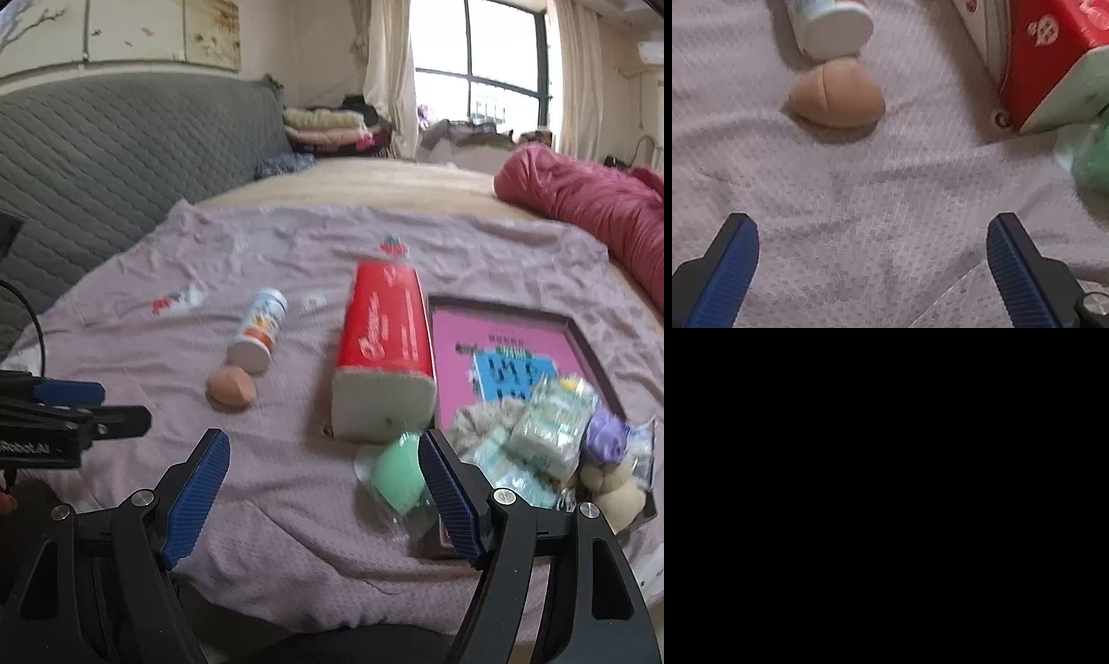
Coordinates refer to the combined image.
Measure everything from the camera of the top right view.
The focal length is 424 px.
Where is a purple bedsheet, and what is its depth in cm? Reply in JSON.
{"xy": [673, 66], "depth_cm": 23.8}
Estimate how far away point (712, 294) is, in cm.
8.1
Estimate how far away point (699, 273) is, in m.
0.085
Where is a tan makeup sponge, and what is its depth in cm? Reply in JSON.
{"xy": [837, 100], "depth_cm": 22.6}
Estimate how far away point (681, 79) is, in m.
0.235
